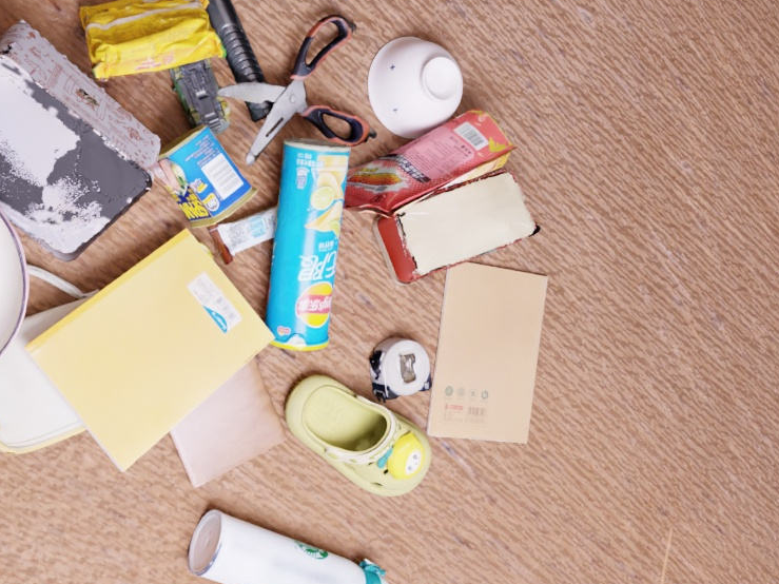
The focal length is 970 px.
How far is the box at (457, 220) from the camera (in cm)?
109.1
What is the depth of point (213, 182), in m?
0.93
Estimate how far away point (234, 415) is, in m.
1.00
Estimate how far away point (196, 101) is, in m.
0.97
